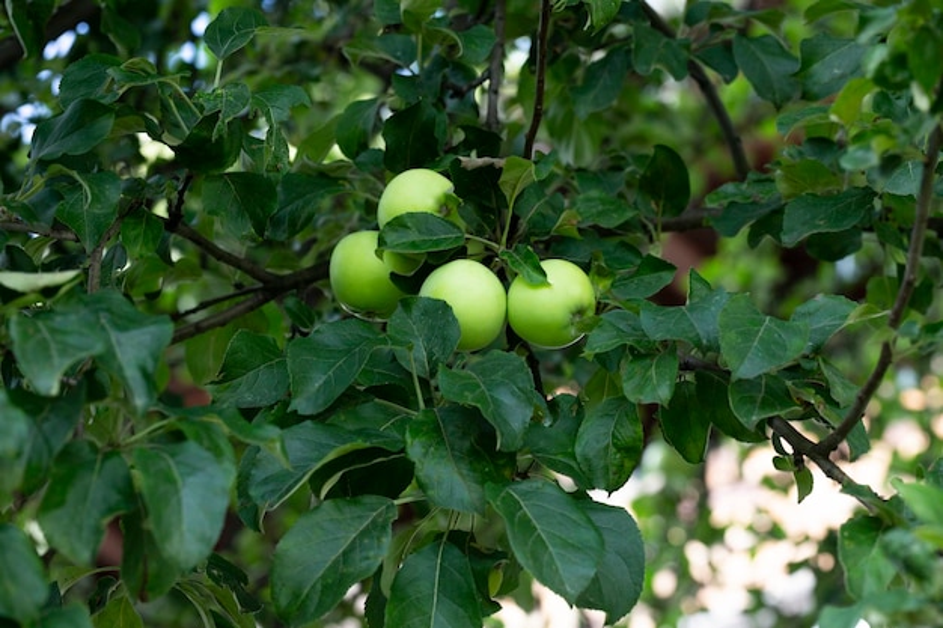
To grasp the green leaf seen at x=183, y=499, what opening width is needed?
(A) 0.088 metres
(B) 0.052 metres
B
What length does the cluster of green apples seen at x=457, y=277 have?
(A) 0.138 metres
(B) 0.195 metres
(C) 0.275 metres
B
Which is closest to the camera between the thin twig seen at x=901, y=297 and the cluster of green apples seen at x=457, y=277?
(A) the thin twig
(B) the cluster of green apples
A
What's the real length of the green apple seen at x=470, y=300, longest dimension?
(A) 0.066 metres
(B) 0.036 metres
(C) 0.019 metres
A
